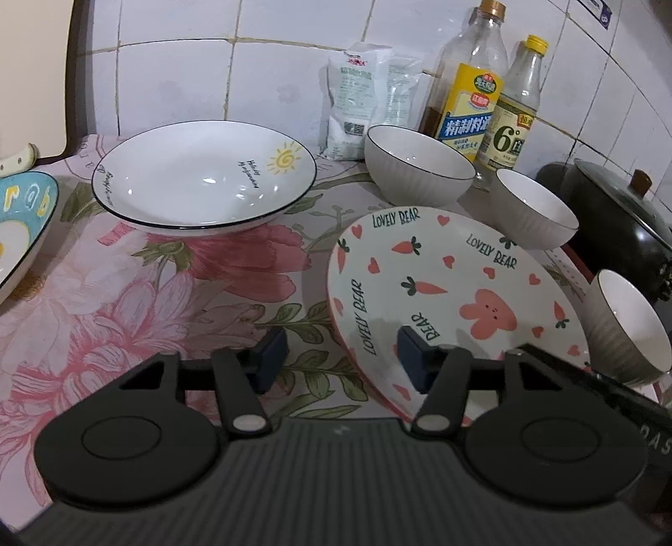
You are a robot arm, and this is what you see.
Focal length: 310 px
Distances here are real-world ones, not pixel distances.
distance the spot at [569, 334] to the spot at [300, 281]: 21.1 centimeters
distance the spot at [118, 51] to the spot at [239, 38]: 16.0 centimeters
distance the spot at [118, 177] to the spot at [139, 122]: 15.0 centimeters
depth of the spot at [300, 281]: 21.4 centimeters
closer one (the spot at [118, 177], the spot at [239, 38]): the spot at [118, 177]
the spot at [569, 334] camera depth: 19.0 centimeters
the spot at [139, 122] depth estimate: 32.3 centimeters
